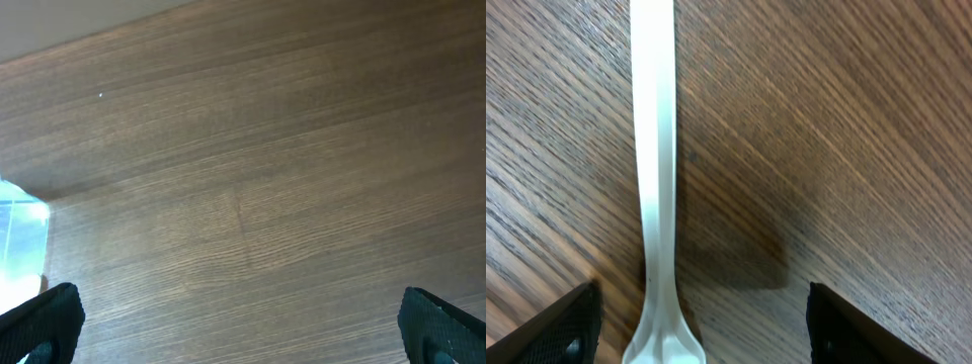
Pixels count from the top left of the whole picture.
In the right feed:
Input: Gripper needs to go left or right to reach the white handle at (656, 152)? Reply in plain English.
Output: Measured against the claw, the white handle at (656, 152) lies left.
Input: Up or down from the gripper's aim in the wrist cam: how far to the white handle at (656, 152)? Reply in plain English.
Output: To bring the jaws onto the white handle at (656, 152) vertically in the wrist view, the gripper should travel 4.0 centimeters up.
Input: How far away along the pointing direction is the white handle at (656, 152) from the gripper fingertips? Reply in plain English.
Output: For the fingertips to be even with the white handle at (656, 152), the arm must advance 1.5 centimeters.
